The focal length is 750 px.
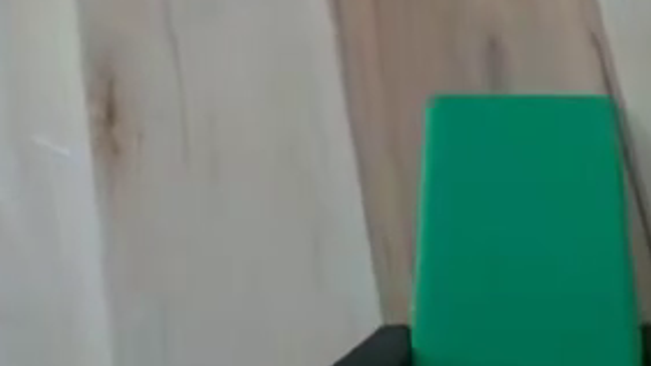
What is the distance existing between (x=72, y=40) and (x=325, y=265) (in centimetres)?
6.1

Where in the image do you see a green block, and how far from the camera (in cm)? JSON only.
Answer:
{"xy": [527, 302], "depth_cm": 9.4}

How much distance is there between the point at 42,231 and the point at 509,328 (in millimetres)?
81

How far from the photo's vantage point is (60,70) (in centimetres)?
14.0

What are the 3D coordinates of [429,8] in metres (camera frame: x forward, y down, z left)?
(0.126, -0.029, -0.018)

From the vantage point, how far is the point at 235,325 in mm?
121

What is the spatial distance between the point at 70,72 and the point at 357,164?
54mm

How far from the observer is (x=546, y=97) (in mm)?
111

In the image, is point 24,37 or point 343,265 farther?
point 24,37

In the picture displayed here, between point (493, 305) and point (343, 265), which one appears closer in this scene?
point (493, 305)

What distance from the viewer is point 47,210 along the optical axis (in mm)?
134

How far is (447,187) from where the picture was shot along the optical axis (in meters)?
0.11

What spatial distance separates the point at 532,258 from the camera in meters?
0.10

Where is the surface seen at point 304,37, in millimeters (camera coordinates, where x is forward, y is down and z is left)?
(130, -24, 3)

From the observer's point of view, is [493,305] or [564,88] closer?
[493,305]

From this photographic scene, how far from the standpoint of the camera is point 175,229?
0.418 ft

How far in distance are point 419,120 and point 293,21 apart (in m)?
0.03

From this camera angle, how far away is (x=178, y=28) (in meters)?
0.14
